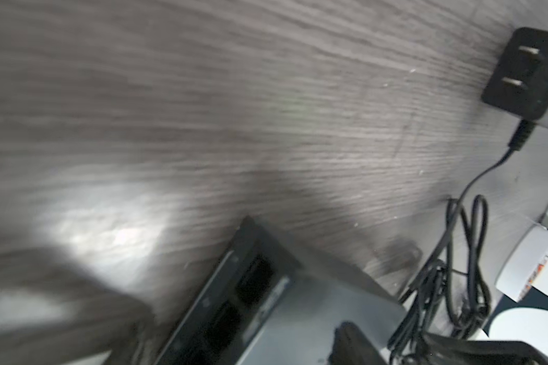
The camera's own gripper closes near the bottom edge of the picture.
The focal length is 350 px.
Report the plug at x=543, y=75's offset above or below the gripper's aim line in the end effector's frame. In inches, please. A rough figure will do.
2 in up
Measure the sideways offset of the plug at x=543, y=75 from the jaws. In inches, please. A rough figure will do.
5 in right
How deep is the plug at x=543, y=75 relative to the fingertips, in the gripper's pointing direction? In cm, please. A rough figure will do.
9 cm
